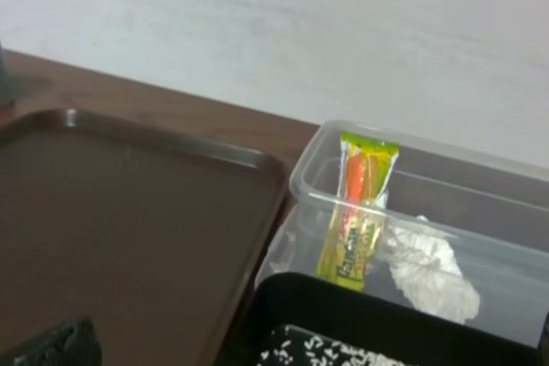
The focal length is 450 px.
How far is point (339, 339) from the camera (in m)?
0.299
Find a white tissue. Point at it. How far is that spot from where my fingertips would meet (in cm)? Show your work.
Where the fingertips would meet: pixel (308, 353), depth ≈ 9.5 cm
White tissue: pixel (434, 286), depth ≈ 32.8 cm
Forward = object depth - fingertip depth = 32.8 - 9.5 = 23.3 cm
Right of the fingertips ≈ 9.2 cm
Down from the fingertips ≈ 3.7 cm
Straight-line distance = √(forward² + right² + down²) = √(23.3² + 9.2² + 3.7²) = 25.3 cm
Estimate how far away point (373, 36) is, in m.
0.548
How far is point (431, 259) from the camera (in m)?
0.320
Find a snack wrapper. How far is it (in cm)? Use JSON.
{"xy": [370, 156], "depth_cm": 34.9}
